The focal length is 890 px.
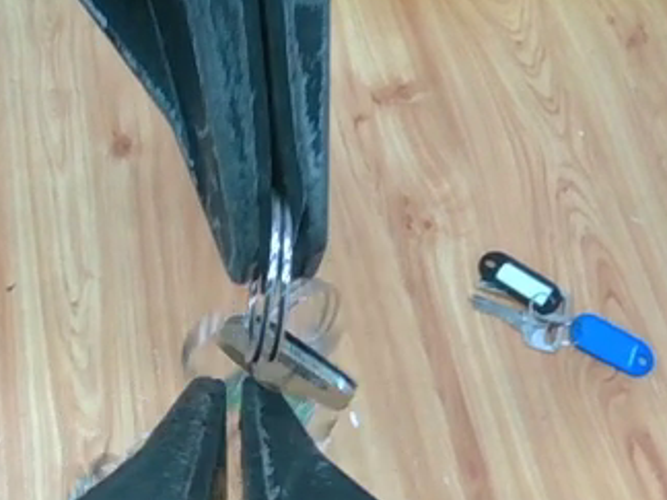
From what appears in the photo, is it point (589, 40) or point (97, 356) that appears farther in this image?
point (589, 40)

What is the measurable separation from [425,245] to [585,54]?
0.635 feet

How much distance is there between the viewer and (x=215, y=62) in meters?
0.111

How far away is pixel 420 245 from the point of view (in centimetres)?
50.0

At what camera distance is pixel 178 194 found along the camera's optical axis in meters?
0.482

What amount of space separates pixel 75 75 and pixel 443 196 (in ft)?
0.737

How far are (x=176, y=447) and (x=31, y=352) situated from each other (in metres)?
0.341

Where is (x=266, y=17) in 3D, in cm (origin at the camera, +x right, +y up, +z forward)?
(-0.9, 2.9, 11.1)

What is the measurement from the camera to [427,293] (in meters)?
0.486

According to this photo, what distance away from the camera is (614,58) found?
0.603 metres

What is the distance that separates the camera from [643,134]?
1.891 feet

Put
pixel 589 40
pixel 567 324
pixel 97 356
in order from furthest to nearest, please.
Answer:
pixel 589 40
pixel 567 324
pixel 97 356

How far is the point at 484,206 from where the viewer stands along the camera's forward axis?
524 mm

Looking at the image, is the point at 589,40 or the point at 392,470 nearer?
the point at 392,470

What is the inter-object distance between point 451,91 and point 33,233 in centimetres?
26.8

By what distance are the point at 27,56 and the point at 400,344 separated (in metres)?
0.271

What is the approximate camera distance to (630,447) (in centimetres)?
46.9

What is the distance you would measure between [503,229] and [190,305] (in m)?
0.186

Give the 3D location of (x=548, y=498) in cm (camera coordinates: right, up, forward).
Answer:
(10.5, -12.4, 44.5)

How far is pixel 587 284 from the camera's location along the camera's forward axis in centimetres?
51.2

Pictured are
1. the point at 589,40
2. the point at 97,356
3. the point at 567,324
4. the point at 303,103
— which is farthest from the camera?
the point at 589,40

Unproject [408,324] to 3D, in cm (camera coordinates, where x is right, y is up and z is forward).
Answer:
(3.8, -4.0, 47.5)

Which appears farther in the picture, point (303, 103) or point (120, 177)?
point (120, 177)
